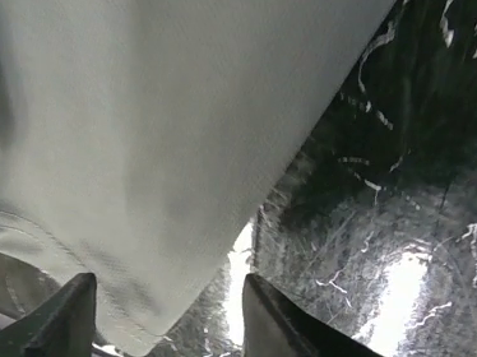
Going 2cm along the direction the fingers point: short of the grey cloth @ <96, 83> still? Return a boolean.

True

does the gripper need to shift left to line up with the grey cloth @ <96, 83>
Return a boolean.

True

